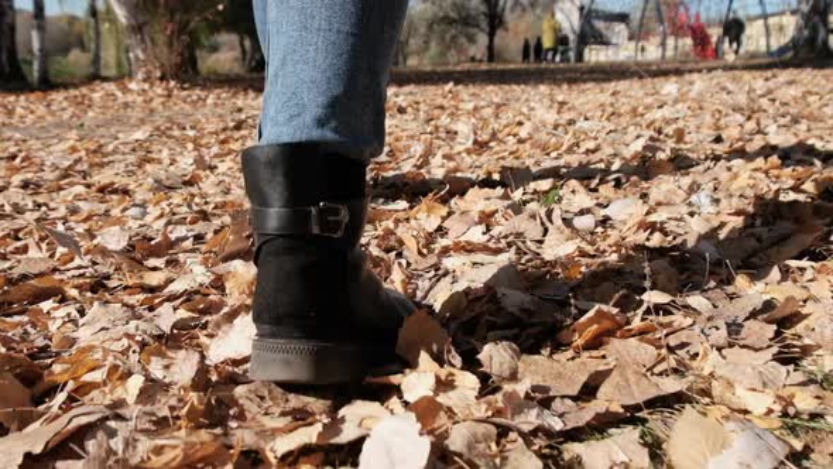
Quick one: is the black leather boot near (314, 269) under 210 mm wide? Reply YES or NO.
YES
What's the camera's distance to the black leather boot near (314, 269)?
Relative to the camera, the black leather boot near (314, 269) sits at a depth of 812 mm.
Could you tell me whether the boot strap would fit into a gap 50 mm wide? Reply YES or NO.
YES
